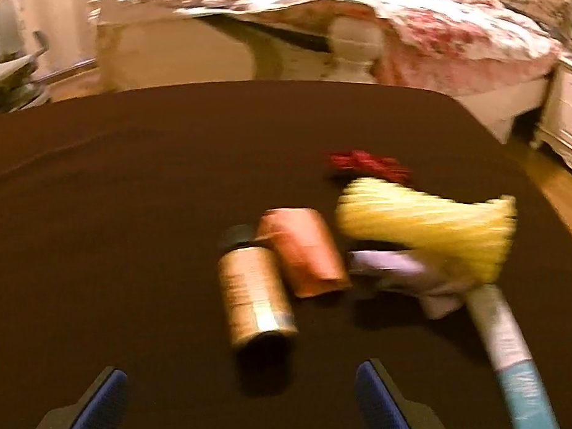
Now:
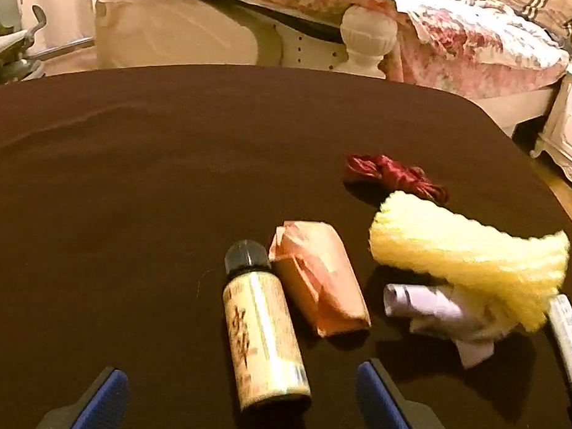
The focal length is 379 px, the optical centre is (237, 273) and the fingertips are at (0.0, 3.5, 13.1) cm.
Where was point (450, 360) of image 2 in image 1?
[417, 313]
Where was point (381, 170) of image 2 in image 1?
[356, 163]
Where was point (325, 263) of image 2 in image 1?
[307, 238]
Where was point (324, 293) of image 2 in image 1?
[306, 262]
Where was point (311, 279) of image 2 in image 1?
[294, 251]
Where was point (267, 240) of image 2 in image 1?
[255, 224]
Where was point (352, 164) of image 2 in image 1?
[331, 160]
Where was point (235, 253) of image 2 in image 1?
[227, 236]
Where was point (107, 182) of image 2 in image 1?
[114, 191]
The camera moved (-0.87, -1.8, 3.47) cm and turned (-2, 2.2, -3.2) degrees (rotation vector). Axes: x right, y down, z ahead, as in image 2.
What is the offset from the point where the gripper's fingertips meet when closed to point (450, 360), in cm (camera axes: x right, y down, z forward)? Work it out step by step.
Same point in image 1: (417, 313)
Lens distortion: too large to triangulate
Estimated depth ≈ 13.7 cm
Right of the camera ≈ 8.9 cm
Down from the camera ≈ 3.6 cm
From the fingertips = (right, down, depth) - fingertips = (8.9, 3.6, 13.7) - (0.0, 3.5, 13.1) = (8.9, 0.1, 0.6) cm
If I closed now, would that point be between the fingertips? no
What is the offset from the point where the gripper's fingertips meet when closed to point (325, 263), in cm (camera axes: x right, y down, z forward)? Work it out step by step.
Same point in image 1: (307, 238)
Lens distortion: small
With the camera's turn undone = (307, 238) rotated by (2, -2.2, 3.2) degrees = (294, 228)
Parallax in y = 228 - 263 = -35 px
Pixels from centre = 228 - 273 = -45 px
Depth = (focal length × move down - pixels from centre × move ahead) / parallax = (379 × (-1.8) - (-45) × 3.47) / (-35) = (-682.2 - (-156.15)) / (-35) = -526.05 / (-35) = 15.0 cm
Right of the camera = (x - centre x) × depth / focal length = (325 - 237) × 15.0 / 379 = 3.5 cm
Down from the camera = (y - centre y) × depth / focal length = (263 - 273) × 15.0 / 379 = -0.4 cm
From the fingertips = (right, down, depth) - fingertips = (3.5, -0.4, 15.0) - (0.0, 3.5, 13.1) = (3.5, -3.9, 1.9) cm
If I closed now, would that point be between the fingertips? no
